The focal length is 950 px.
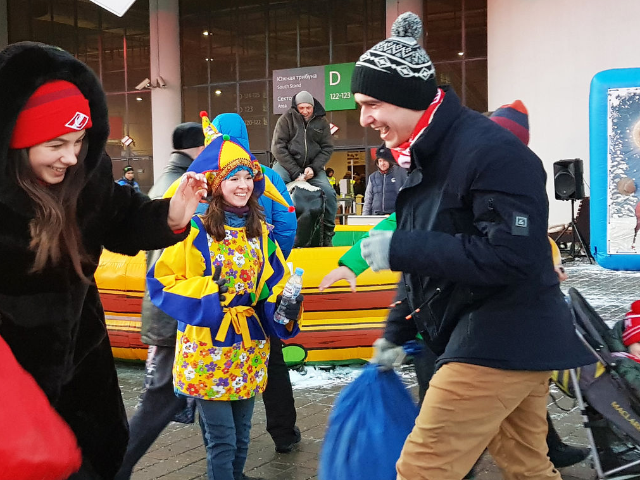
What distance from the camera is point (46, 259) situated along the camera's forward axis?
243 centimetres

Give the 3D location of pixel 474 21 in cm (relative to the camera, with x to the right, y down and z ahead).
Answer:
(399, -567, 2522)

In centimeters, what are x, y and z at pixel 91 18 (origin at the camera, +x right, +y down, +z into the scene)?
(-776, -753, 3215)

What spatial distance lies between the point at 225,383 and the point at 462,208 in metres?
1.68

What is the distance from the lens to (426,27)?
25945mm

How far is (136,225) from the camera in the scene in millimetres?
2720

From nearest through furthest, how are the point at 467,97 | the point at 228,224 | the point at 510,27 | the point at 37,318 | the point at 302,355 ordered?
the point at 37,318
the point at 228,224
the point at 302,355
the point at 510,27
the point at 467,97

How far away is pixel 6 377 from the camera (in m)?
2.25

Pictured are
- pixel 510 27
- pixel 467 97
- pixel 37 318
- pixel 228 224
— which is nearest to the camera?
pixel 37 318

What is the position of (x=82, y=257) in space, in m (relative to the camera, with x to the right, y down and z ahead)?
(-0.65, 0.05, 2.56)

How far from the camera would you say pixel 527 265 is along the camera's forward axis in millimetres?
2635

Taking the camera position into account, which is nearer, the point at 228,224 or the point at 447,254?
the point at 447,254

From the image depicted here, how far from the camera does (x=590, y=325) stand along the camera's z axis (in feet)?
15.4

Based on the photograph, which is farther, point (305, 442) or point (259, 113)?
point (259, 113)

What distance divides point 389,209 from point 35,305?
9.79 metres

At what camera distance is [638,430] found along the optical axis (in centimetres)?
442

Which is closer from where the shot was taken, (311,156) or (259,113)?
(311,156)

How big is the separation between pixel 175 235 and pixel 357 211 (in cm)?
2136

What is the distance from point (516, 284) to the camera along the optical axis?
9.00ft

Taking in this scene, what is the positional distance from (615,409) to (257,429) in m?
2.51

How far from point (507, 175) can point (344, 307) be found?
524 cm

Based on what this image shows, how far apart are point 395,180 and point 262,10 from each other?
716 inches

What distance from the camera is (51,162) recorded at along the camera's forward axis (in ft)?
7.97
